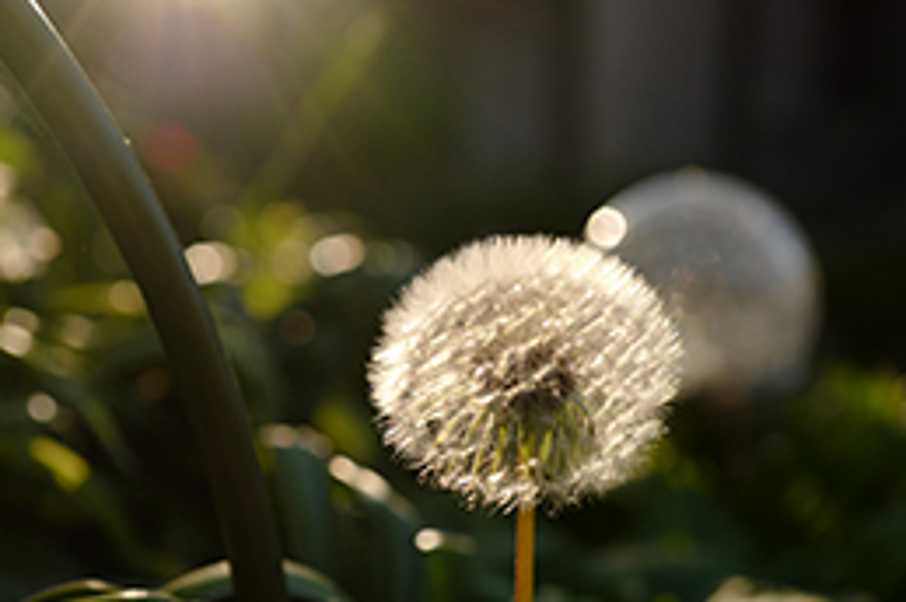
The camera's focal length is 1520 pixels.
Operator: Ignore everything else; how wide is the white dandelion puff at pixel column 526, row 372? In millimetres, please. A rough figure will do.
Robot: 46 millimetres
